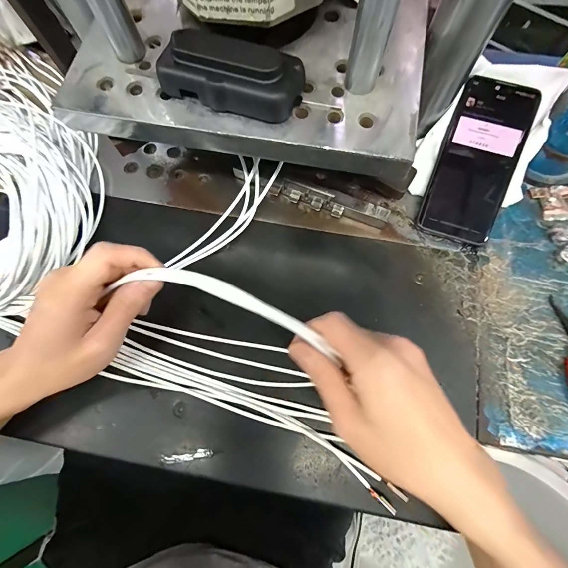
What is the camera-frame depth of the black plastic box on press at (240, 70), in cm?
22.9
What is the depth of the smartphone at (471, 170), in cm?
31.9
